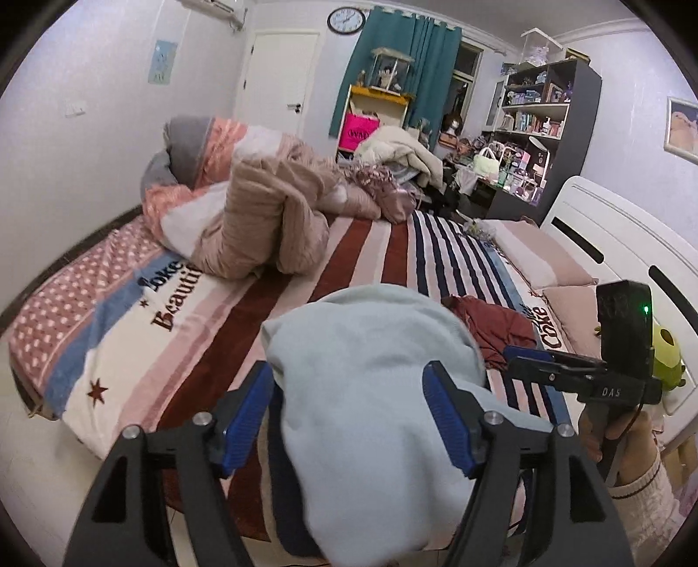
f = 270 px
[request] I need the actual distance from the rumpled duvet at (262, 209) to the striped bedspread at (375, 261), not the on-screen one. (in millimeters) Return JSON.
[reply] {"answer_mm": 442}
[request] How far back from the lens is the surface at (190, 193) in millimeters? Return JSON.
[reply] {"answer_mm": 674}
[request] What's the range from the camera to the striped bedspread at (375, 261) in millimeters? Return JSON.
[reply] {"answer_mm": 815}
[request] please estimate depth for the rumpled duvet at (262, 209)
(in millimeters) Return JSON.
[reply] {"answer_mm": 447}
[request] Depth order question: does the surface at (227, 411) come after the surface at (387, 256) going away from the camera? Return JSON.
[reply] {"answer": false}
